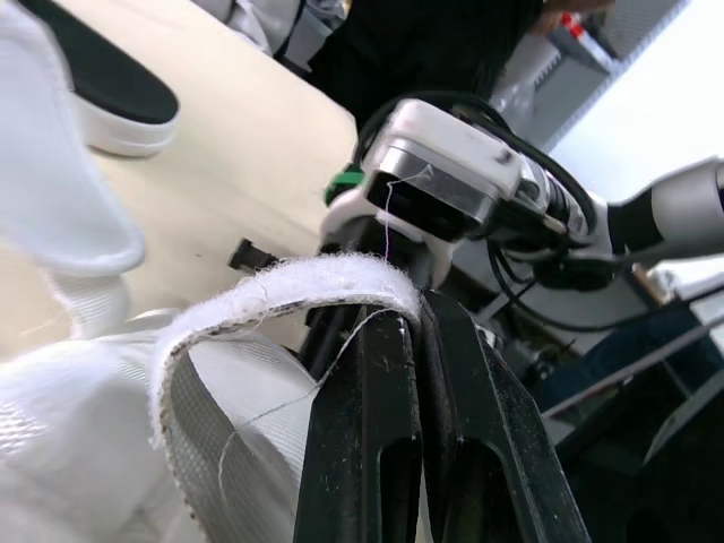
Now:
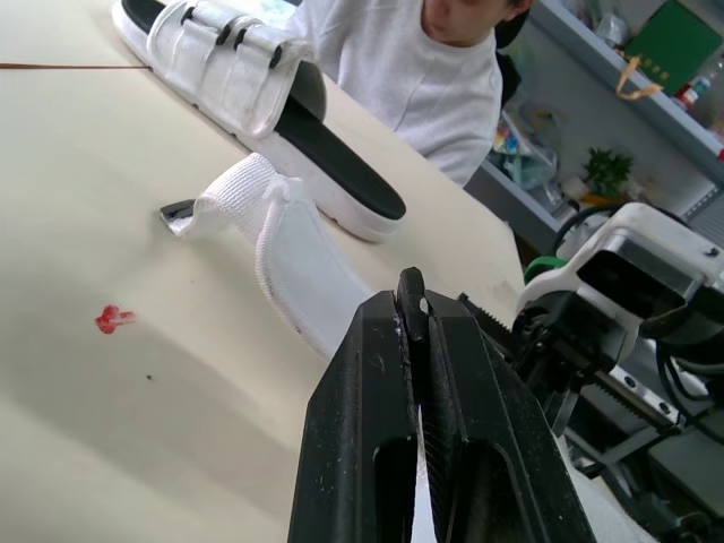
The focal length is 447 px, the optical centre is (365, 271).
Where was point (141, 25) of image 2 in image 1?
out of view
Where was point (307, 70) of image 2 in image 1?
out of view
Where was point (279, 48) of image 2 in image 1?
out of view
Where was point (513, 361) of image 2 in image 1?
hidden
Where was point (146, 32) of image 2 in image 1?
out of view
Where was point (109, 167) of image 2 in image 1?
out of view
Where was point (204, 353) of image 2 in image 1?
out of view
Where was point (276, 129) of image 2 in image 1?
out of view
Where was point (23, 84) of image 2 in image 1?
out of view
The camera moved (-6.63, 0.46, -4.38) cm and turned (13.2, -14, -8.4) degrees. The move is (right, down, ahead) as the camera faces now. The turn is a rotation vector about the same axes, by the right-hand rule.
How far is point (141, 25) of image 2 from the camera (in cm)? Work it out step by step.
Match in image 1: out of view, so can't triangulate
Depth by eye ≈ 29.5 cm
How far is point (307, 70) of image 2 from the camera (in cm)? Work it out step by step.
Match in image 1: out of view, so can't triangulate
Depth by eye ≈ 33.7 cm
